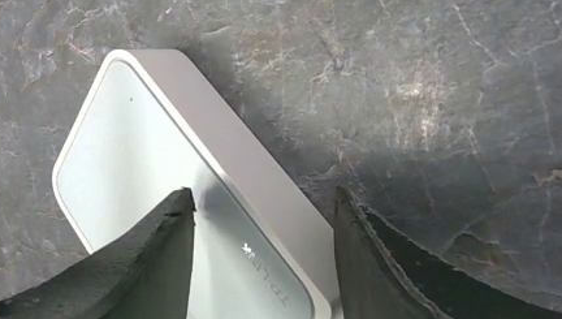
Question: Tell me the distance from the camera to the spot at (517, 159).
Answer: approx. 12.6cm

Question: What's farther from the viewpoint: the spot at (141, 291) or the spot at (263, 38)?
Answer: the spot at (263, 38)

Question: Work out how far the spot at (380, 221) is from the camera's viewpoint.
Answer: approx. 11.8cm

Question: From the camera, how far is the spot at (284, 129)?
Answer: approx. 16.3cm

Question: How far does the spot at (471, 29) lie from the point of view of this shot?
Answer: approx. 12.7cm

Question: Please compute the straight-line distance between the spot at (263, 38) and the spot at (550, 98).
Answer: approx. 7.9cm

